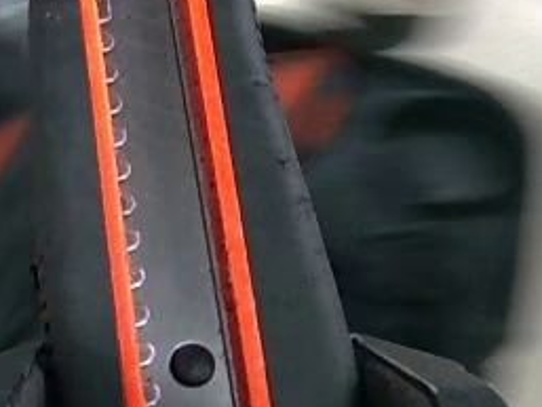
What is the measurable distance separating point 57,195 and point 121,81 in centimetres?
2.0

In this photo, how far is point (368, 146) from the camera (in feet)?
0.931

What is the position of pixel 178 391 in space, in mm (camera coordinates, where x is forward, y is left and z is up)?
(88, 10, -20)

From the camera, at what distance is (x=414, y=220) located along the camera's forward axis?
0.266 metres

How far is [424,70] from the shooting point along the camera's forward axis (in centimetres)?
31.4

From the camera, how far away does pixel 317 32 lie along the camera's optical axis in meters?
0.323

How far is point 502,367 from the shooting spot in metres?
0.252

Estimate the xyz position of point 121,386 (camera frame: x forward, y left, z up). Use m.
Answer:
(0.086, 0.016, -0.019)

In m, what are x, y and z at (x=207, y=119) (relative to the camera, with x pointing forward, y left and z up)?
(0.107, 0.008, 0.010)

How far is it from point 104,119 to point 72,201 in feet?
0.041

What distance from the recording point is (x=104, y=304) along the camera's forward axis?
91 mm

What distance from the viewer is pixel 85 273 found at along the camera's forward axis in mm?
93

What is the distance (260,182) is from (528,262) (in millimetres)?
186

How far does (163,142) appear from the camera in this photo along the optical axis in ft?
0.351

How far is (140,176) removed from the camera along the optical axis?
0.104 m
